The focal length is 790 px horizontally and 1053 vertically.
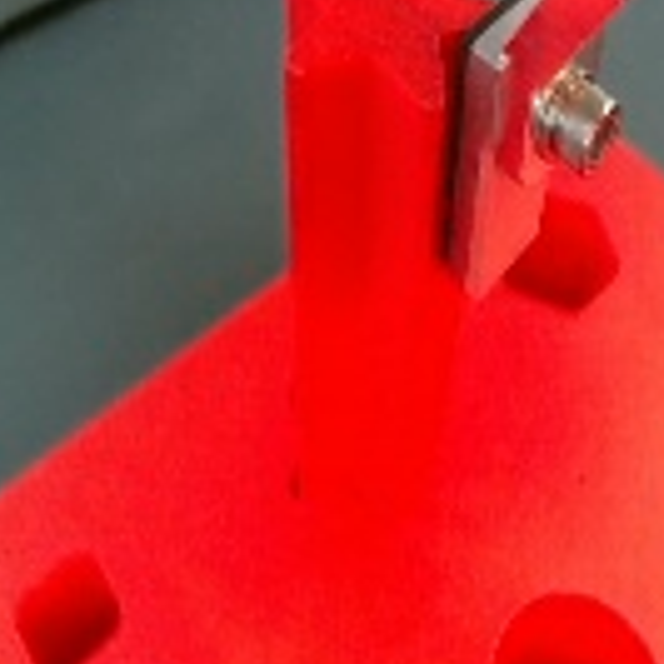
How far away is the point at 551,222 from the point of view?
22.6cm

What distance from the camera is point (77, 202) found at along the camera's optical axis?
29.3 centimetres

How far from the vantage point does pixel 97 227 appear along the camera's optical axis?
0.287 m

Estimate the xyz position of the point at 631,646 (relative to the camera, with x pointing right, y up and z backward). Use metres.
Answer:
(0.063, -0.049, -0.159)

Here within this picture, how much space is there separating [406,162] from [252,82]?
0.223m

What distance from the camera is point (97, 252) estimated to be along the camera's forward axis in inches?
11.05

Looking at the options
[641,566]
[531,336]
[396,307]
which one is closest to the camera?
[396,307]

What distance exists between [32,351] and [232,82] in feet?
0.394

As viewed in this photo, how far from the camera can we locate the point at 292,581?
164 mm

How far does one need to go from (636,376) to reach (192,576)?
0.364ft

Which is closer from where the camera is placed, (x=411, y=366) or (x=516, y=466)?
(x=411, y=366)

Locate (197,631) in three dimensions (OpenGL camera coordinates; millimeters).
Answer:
(-27, -45, -159)

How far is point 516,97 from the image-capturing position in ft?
0.368

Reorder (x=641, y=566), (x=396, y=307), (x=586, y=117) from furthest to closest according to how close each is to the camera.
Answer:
(x=641, y=566)
(x=396, y=307)
(x=586, y=117)

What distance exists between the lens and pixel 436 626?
0.158 meters

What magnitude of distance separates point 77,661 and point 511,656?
0.099 metres

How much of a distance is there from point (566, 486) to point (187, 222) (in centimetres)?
16.5

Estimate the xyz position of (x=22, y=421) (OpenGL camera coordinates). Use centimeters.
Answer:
(-9.5, -2.1, -24.6)

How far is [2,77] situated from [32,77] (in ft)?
0.042

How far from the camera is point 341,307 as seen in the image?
137 mm

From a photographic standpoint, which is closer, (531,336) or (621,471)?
(621,471)

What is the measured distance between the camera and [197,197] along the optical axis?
0.294 metres

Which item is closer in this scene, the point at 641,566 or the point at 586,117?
the point at 586,117
